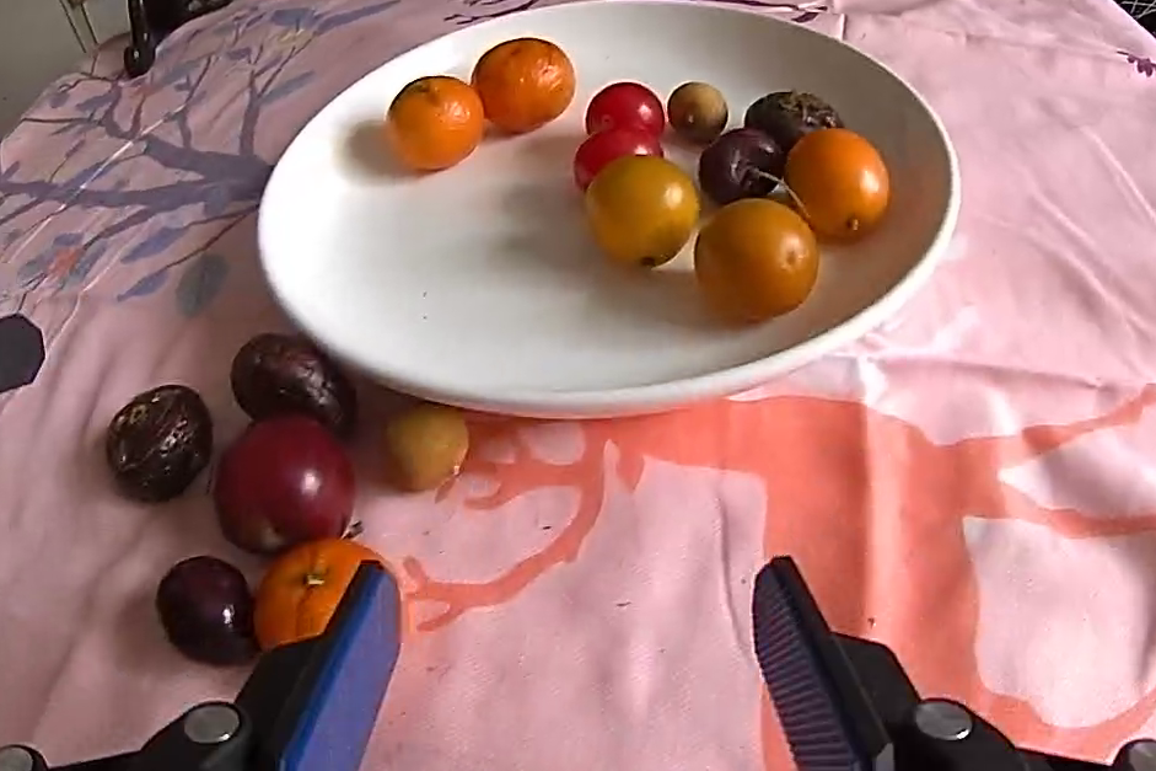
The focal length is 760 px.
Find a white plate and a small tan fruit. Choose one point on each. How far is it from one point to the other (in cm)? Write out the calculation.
White plate: at (397, 283), depth ≈ 25.9 cm
Small tan fruit: at (424, 445), depth ≈ 19.6 cm
Offset in the image plane ≈ 5.7 cm
Depth offset = 25.9 - 19.6 = 6.3 cm
Total distance = √(offset in the image plane² + depth offset²) = √(5.7² + 6.3²) = 8.5 cm
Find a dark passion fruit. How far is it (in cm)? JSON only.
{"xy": [160, 443], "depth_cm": 20.6}
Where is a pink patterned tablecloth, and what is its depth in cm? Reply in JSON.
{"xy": [1023, 566], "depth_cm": 16.7}
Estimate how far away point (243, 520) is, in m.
0.179
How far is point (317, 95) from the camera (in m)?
0.385
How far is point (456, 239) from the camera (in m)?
0.273
